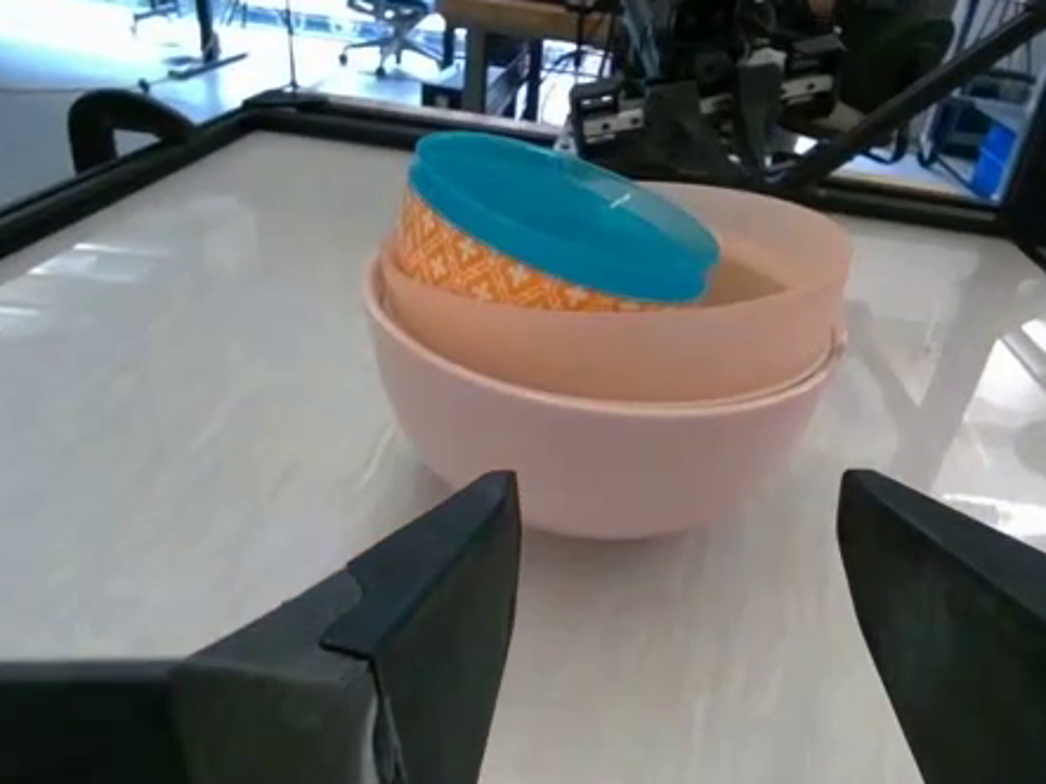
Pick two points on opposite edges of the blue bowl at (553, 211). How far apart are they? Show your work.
True size ≈ 11.0 cm
Edge pixels: (411, 157), (709, 277)
Size in the image = √((709 − 411)² + (277 − 157)²) = 321 px
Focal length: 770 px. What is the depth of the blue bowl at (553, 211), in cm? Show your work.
Distance = focal length × true size / size in the image = 770 × 11.0 / 321 = 26.4 cm
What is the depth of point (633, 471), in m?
0.238
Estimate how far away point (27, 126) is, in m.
2.881
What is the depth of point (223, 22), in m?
3.927
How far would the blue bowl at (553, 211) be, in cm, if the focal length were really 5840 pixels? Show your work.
Distance = focal length × true size / size in the image = 5840 × 11.0 / 321 = 200.1 cm
